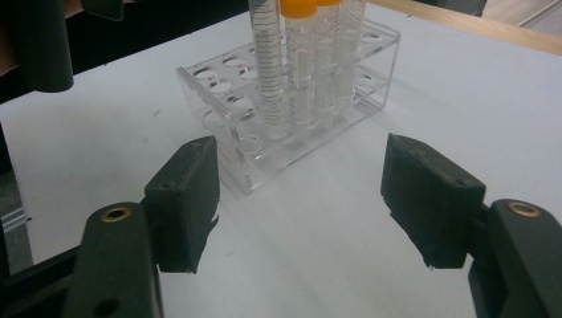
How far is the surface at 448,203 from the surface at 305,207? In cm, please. It comes to 13.8 centimeters.
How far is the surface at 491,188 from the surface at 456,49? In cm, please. It comes to 20.7 centimeters.
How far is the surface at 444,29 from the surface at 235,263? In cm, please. It comes to 38.5 centimeters.
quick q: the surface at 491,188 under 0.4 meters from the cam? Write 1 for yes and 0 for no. 1
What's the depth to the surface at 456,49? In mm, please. About 335 millimeters.
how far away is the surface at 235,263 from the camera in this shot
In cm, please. About 18.2 centimeters.
